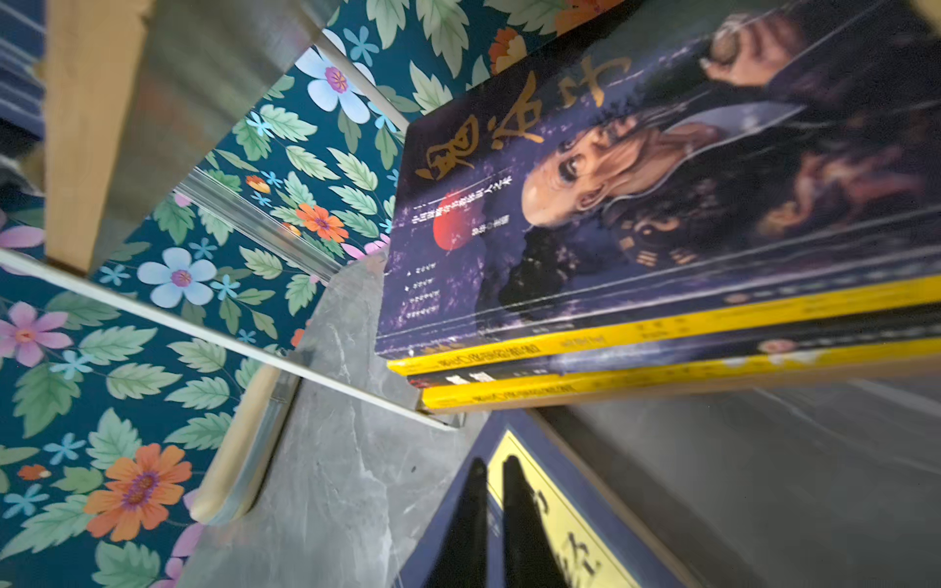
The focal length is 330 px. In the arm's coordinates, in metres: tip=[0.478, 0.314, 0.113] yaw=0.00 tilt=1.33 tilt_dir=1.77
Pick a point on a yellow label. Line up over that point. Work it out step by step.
Yellow label: pixel (589, 566)
Going straight down, the gripper lands at: (604, 524)
Offset right in the image ≈ -0.011 m
Offset up in the image ≈ -0.012 m
Image right, in the arm's axes = (cos(yaw), sin(yaw)) = (cos(0.00), sin(0.00)) = (1.000, 0.000)
Image up, in the arm's axes = (-sin(yaw), cos(yaw)) = (0.000, 1.000)
Move = offset right × image right + offset up × image up = -0.011 × (1.000, 0.000) + (-0.012) × (0.000, 1.000) = (-0.011, -0.012) m
New position = tip + move = (0.478, 0.314) + (-0.011, -0.012) = (0.467, 0.302) m
Distance to move = √((-0.011)² + (-0.012)²) = 0.016 m
Lined up to begin with (within 0.02 m)? 0.016 < 0.02, so yes
